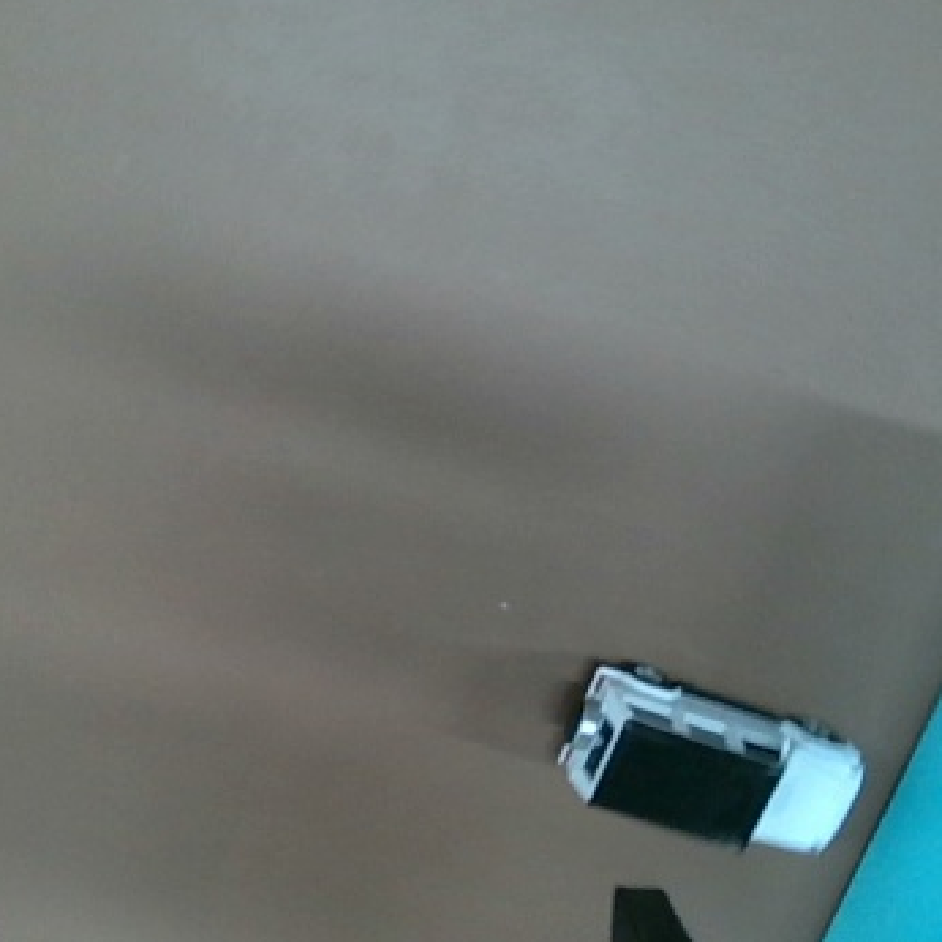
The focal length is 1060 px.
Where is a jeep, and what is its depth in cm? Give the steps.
Position in the image: (709, 760)
Edge pixels: (577, 722), (848, 815)
Apparent size = √((848 − 577)² + (815 − 722)²) = 287 px
True size ≈ 12.5 cm
Depth = focal length × true size / apparent size = 1060 × 12.5 / 287 = 46.2 cm
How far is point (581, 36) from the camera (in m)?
0.389
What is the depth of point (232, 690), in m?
0.472
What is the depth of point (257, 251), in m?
0.416
